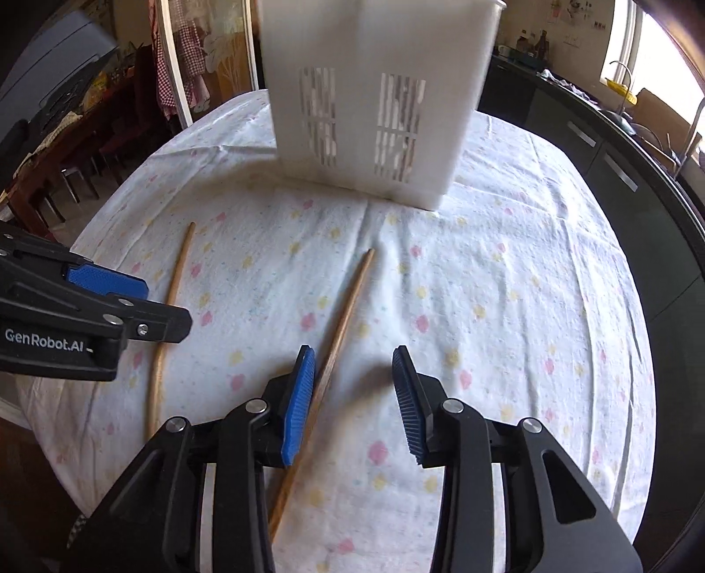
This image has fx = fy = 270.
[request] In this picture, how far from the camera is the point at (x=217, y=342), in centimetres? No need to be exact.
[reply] 13 cm
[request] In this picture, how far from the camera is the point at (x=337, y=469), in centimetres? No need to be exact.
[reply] 10 cm
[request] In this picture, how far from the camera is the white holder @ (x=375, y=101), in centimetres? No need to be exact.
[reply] 13 cm
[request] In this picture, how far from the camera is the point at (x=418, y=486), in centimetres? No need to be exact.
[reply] 10 cm
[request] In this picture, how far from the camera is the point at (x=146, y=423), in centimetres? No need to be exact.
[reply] 10 cm
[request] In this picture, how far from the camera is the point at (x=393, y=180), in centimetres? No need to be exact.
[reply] 18 cm
